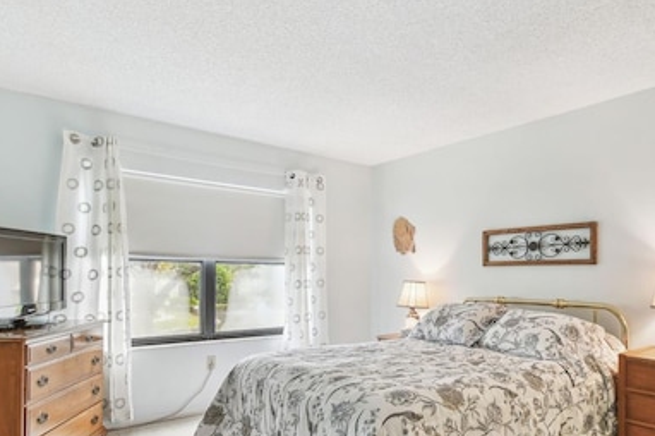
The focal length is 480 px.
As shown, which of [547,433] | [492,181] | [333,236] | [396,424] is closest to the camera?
[396,424]

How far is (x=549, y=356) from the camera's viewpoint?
2728 mm

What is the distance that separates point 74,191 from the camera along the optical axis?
13.4 feet

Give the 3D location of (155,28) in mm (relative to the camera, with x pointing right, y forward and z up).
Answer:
(-868, 2873, 974)

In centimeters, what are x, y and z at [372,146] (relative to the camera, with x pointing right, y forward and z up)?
(49, 494, 69)

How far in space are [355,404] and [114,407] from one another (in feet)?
8.81

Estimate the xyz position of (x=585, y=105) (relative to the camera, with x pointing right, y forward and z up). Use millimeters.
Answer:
(1966, 3489, 852)

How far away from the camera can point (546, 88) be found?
10.6 feet

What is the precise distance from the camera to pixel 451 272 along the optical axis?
4529 millimetres

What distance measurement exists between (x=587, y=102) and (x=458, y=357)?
84.4 inches

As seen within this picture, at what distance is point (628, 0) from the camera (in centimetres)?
221

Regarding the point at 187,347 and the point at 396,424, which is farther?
the point at 187,347

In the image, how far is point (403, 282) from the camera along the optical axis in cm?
504

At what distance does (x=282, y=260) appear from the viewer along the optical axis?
5013 millimetres

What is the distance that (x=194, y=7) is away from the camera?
104 inches

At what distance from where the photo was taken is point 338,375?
242 cm

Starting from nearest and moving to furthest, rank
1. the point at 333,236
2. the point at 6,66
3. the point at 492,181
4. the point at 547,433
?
the point at 547,433 → the point at 6,66 → the point at 492,181 → the point at 333,236

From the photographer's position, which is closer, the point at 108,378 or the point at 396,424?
the point at 396,424

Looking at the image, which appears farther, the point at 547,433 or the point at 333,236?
the point at 333,236

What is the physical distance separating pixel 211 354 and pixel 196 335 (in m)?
0.23

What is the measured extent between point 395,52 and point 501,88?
90 cm

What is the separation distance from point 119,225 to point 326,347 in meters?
1.99

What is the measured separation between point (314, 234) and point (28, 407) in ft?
9.42
